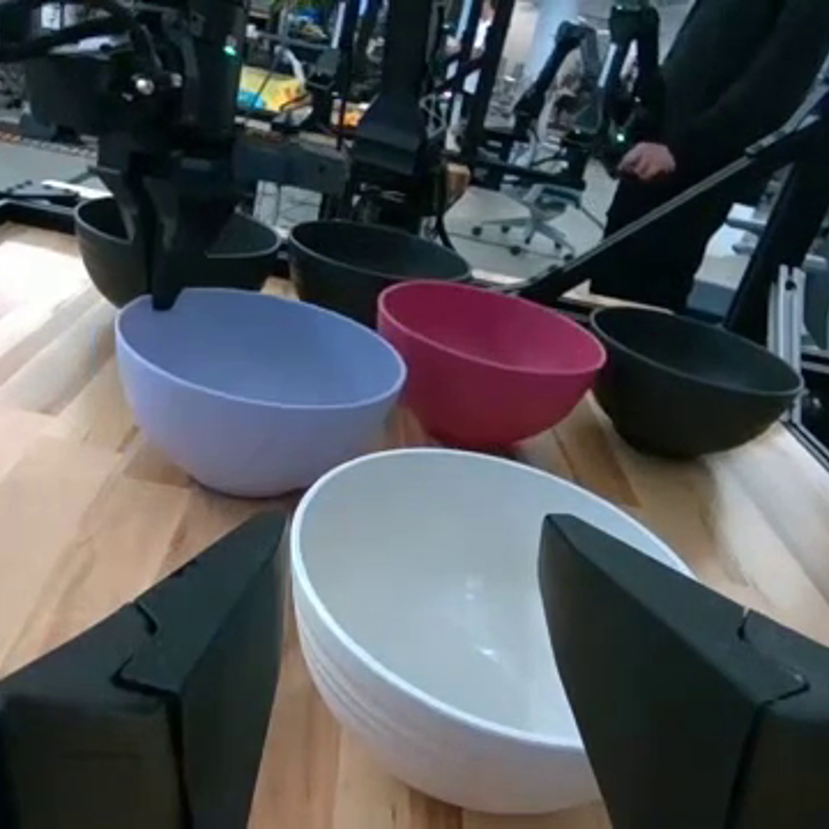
1. After the gripper moves 70 cm in its pointing direction, are the fingertips short of the point level with the lavender bowl @ (265, 381)?
no
2. Would you say the black bowl @ (694, 390) or the white bowl @ (417, 609) is farther from the gripper's fingertips?
black bowl
3. Which horizontal direction does the black bowl @ (694, 390) take toward the lavender bowl @ (265, 381) in this image, right or left?
left
